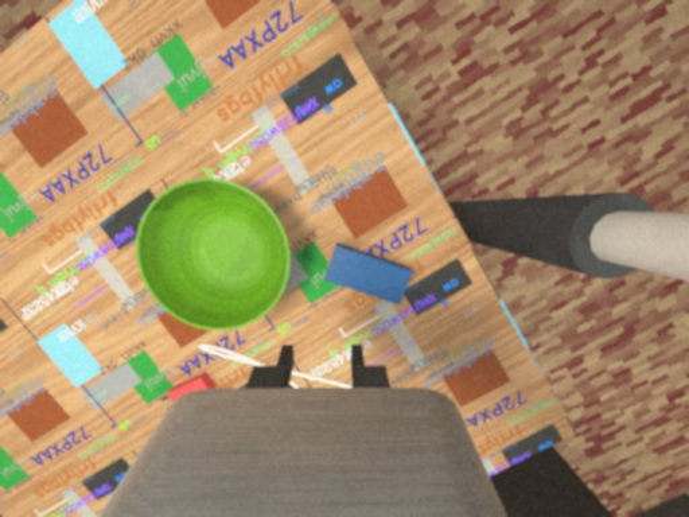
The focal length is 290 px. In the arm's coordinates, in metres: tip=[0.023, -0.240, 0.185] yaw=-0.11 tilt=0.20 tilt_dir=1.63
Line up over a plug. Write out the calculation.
Plug: at (189, 385)
Spot straight below the gripper: (334, 288)
Error right in the image: about -0.169 m
Error up in the image: about -0.115 m
Image right, in the arm's axes = (cos(yaw), sin(yaw)) = (cos(-0.11), sin(-0.11)) = (0.994, -0.110)
Image up, in the arm's axes = (-sin(yaw), cos(yaw)) = (0.110, 0.994)
Move = error right * image right + error up * image up = -0.169 * (0.994, -0.110) + (-0.115) * (0.110, 0.994) = (-0.181, -0.096) m
Goal = tip + move = (0.023, -0.240) + (-0.181, -0.096) = (-0.158, -0.336) m
Length of the move = sqrt((-0.181)^2 + (-0.096)^2) = 0.205 m
Already lined up (within 0.02 m)? 0.205 >= 0.02, so no
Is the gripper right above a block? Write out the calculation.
Block: at (368, 273)
Spot straight below the gripper: (334, 288)
Error right in the image: about 0.037 m
Error up in the image: about 0.023 m
Image right, in the arm's axes = (cos(yaw), sin(yaw)) = (cos(-0.11), sin(-0.11)) = (0.994, -0.110)
Image up, in the arm's axes = (-sin(yaw), cos(yaw)) = (0.110, 0.994)
Move = error right * image right + error up * image up = 0.037 * (0.994, -0.110) + 0.023 * (0.110, 0.994) = (0.039, 0.019) m
Goal = tip + move = (0.023, -0.240) + (0.039, 0.019) = (0.062, -0.221) m
Length of the move = sqrt(0.039^2 + 0.019^2) = 0.043 m
Lined up (within 0.02 m)? 0.043 >= 0.02, so no
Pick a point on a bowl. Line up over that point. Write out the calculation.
Bowl: at (213, 253)
Spot straight below the gripper: (334, 288)
Error right in the image: about -0.134 m
Error up in the image: about 0.040 m
Image right, in the arm's axes = (cos(yaw), sin(yaw)) = (cos(-0.11), sin(-0.11)) = (0.994, -0.110)
Image up, in the arm's axes = (-sin(yaw), cos(yaw)) = (0.110, 0.994)
Move = error right * image right + error up * image up = -0.134 * (0.994, -0.110) + 0.040 * (0.110, 0.994) = (-0.129, 0.055) m
Goal = tip + move = (0.023, -0.240) + (-0.129, 0.055) = (-0.106, -0.185) m
Length of the move = sqrt((-0.129)^2 + 0.055^2) = 0.140 m
Already lined up (within 0.02 m)? 0.140 >= 0.02, so no
